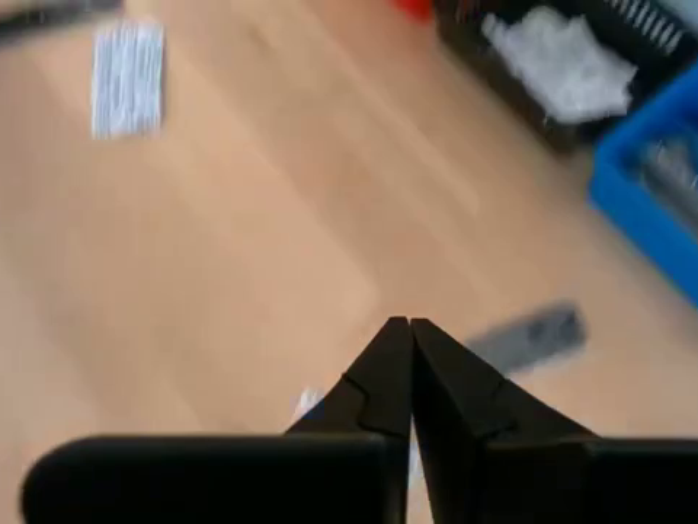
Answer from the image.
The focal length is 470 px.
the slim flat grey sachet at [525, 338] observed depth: 12 in.
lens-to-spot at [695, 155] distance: 12 in.
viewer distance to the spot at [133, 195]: 13 in.
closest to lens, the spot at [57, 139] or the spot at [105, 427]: The spot at [105, 427].
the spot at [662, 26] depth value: 12 in.
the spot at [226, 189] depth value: 13 in.
